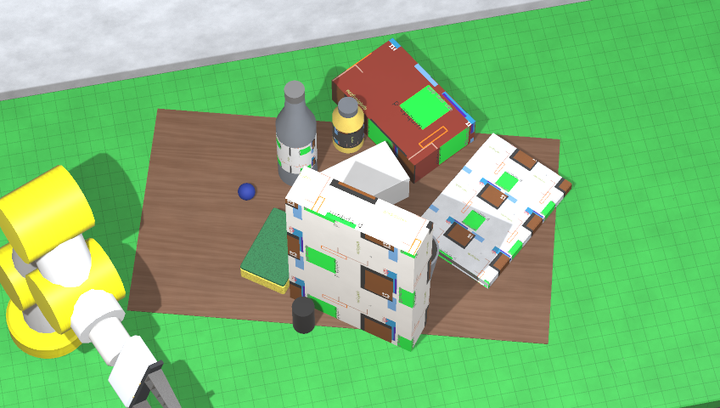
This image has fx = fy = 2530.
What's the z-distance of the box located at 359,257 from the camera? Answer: The camera is 11.6 ft from the box located at 359,257.
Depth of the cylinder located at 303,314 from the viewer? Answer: Roughly 12.0 ft.
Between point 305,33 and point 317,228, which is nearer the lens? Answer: Point 317,228 is closest.
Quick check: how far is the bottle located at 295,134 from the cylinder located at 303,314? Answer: Just about 0.9 ft.
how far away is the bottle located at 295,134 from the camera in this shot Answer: 12.2 ft, roughly.
